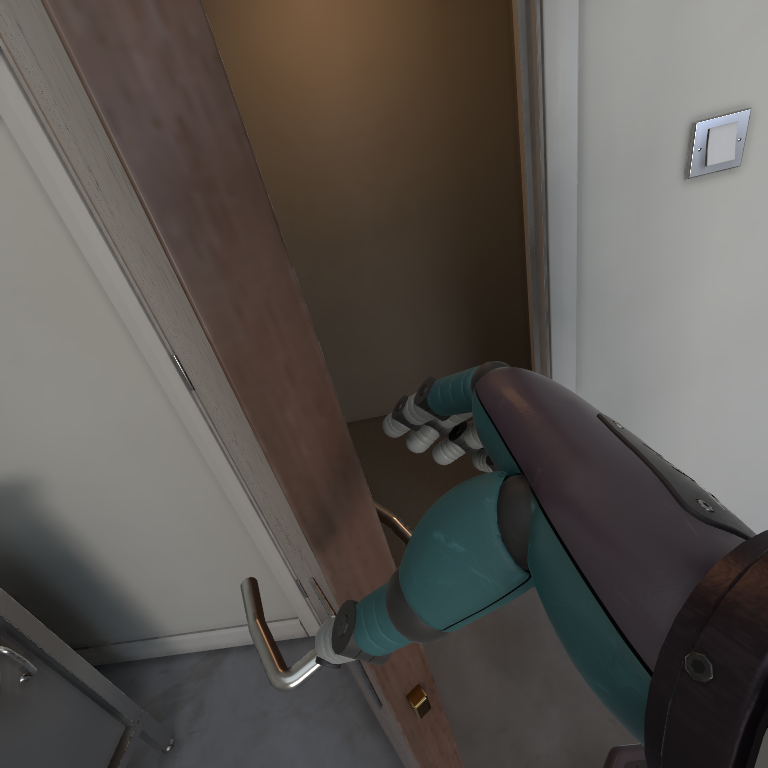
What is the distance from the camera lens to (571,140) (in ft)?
2.129

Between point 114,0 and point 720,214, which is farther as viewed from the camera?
point 720,214

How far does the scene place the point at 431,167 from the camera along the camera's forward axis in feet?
5.856

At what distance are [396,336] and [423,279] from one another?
0.344 m

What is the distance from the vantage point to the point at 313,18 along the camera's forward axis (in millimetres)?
1532

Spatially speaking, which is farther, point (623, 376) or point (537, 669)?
point (537, 669)

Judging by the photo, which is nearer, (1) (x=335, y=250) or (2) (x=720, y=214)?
(2) (x=720, y=214)

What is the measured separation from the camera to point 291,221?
1895 millimetres

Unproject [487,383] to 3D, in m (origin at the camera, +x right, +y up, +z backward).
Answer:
(0.034, 0.000, -0.128)

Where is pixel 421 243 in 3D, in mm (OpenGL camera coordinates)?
(185, 693, -1948)

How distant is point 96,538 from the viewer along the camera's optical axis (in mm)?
1143

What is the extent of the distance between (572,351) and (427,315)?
133.9 cm

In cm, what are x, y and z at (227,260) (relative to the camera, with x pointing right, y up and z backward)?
(-5.5, 4.3, -13.8)

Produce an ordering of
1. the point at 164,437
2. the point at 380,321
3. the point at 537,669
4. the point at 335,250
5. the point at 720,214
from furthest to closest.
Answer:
the point at 380,321 → the point at 335,250 → the point at 537,669 → the point at 164,437 → the point at 720,214

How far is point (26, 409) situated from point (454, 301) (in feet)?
5.761

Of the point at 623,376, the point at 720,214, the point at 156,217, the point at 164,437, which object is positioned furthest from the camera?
the point at 164,437

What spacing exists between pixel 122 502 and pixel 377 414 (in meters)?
1.538

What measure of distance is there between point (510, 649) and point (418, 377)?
4.644 feet

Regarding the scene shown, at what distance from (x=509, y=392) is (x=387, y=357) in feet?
7.036

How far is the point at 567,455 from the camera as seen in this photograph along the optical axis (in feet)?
0.290

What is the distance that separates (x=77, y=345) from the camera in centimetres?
84.2

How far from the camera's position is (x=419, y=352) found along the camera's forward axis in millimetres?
2241

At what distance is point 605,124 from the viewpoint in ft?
2.132
